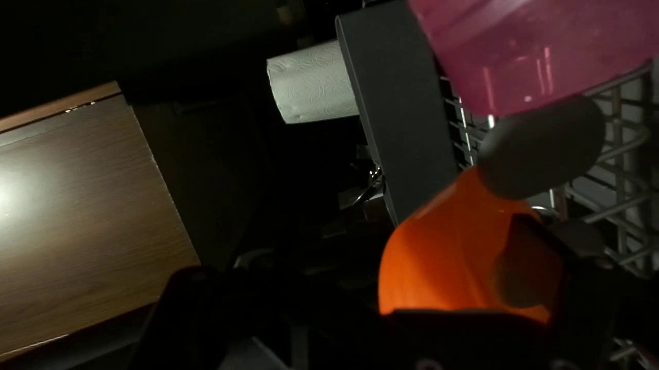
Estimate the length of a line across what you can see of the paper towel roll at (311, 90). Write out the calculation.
Real span ≈ 13.1 cm
Edge pixels: (300, 50), (320, 120)
Span in the image = √((320 - 300)² + (120 - 50)²) = 73 px
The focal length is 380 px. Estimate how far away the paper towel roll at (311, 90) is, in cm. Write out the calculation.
Depth = focal length · real span / span in the image = 380 · 13.1 / 73 = 68.2 cm
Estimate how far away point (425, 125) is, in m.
0.508
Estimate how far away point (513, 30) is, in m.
0.093
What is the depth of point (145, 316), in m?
0.559
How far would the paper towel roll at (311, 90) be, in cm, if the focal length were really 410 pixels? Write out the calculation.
Depth = focal length · real span / span in the image = 410 · 13.1 / 73 = 73.6 cm
